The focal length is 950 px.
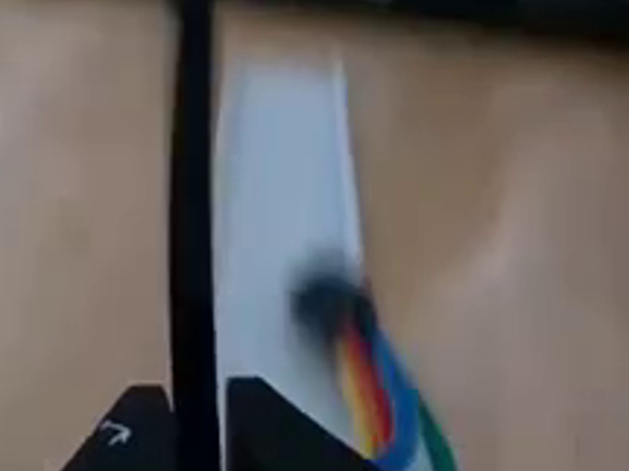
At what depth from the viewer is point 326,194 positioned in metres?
0.360

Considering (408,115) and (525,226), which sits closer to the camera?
(525,226)

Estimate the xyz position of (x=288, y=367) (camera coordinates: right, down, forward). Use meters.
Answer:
(-0.008, 0.037, 0.269)

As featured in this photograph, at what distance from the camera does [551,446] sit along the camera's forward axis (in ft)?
0.859

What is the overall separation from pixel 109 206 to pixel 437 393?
132 mm

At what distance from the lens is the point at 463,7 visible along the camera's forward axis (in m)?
0.528

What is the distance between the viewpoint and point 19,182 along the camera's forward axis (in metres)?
0.337

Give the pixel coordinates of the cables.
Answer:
(381, 375)

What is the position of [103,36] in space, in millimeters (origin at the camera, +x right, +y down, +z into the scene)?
(-107, -101, 475)

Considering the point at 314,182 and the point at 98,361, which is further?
the point at 314,182

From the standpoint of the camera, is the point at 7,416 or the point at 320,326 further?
the point at 320,326

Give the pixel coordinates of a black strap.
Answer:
(194, 174)

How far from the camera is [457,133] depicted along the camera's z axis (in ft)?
1.390

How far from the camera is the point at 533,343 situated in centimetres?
30.0

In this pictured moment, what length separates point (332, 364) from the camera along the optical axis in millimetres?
273

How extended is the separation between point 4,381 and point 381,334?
0.367 ft

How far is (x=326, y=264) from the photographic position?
0.319 metres

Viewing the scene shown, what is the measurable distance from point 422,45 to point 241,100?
0.423ft

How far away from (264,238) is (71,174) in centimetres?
8.0
